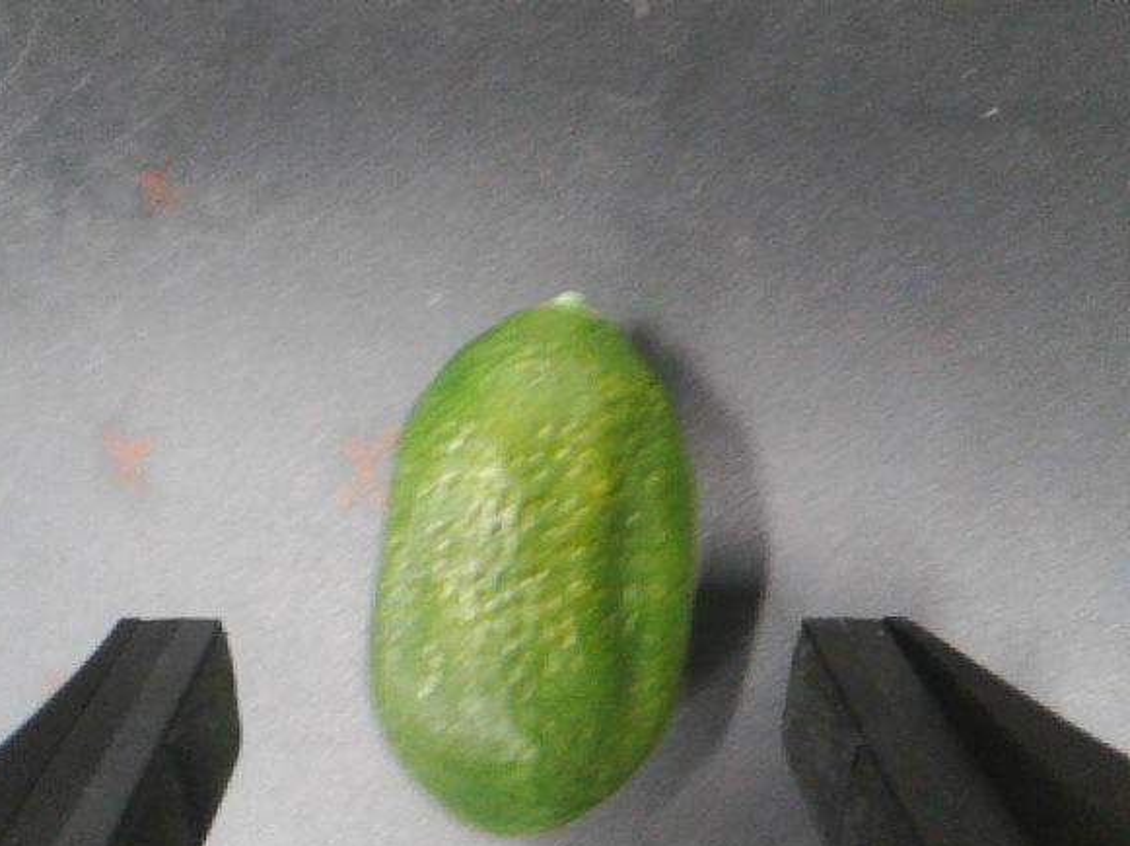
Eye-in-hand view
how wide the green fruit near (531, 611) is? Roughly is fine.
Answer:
around 5 cm
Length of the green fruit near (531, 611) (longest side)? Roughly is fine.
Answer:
around 8 cm
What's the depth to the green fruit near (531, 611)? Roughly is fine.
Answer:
around 13 cm
